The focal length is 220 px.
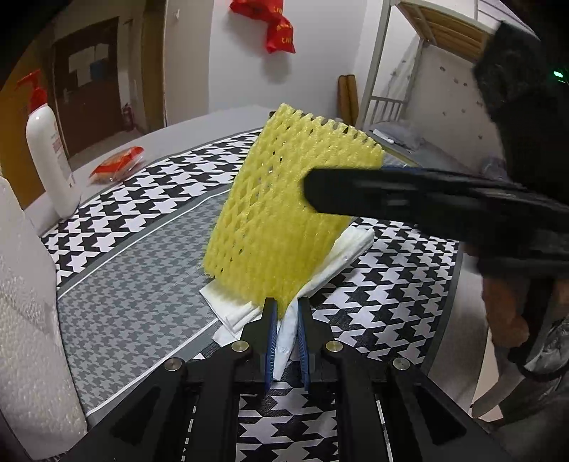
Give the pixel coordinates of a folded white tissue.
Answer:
(341, 256)

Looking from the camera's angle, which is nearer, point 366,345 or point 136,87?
point 366,345

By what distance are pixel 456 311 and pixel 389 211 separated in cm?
16.0

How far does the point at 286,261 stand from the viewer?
0.369 feet

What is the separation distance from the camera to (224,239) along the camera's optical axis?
117 millimetres

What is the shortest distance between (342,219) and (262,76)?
147.8cm

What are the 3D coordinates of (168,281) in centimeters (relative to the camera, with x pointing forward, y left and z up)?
(13.8, 8.4, -2.5)

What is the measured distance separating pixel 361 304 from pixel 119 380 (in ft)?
0.562

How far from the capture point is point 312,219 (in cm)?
10.5

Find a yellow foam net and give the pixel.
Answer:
[285, 220]

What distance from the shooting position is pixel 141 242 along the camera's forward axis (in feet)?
0.515

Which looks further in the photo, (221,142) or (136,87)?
(136,87)

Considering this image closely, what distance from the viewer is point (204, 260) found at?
0.409ft

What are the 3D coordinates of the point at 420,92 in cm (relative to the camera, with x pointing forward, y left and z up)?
(132.3, -121.2, 140.2)

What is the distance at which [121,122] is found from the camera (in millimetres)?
2221

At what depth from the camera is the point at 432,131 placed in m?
1.460

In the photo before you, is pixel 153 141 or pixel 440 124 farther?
pixel 440 124

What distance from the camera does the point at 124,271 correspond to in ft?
0.450

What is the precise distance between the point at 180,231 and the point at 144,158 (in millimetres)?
184
